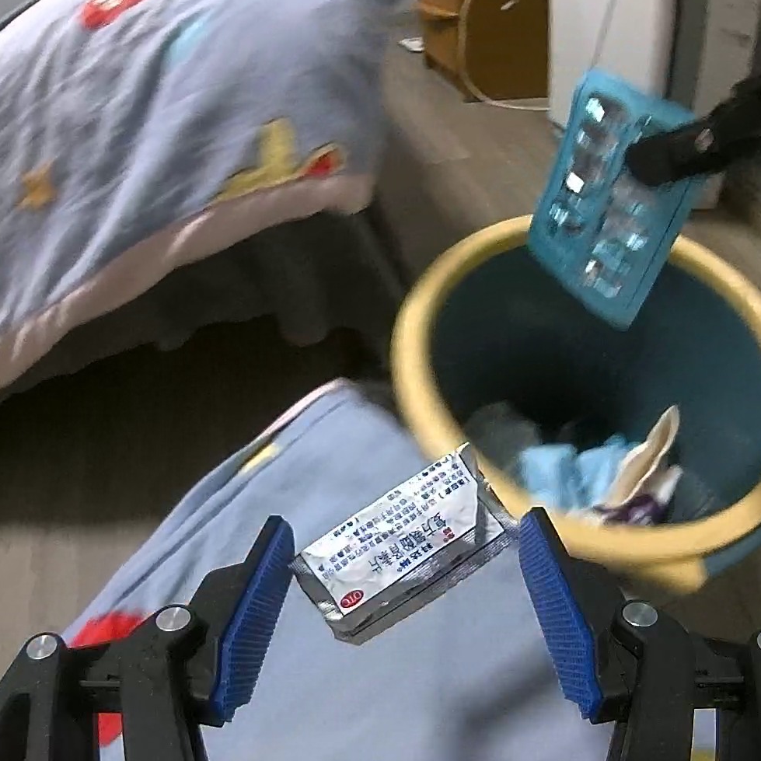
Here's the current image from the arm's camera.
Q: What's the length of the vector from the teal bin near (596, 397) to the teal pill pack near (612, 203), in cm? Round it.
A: 31
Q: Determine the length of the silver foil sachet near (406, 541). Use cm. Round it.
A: 6
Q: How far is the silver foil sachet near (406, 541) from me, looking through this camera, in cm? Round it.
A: 12
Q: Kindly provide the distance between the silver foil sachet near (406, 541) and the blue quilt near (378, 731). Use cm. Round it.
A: 13
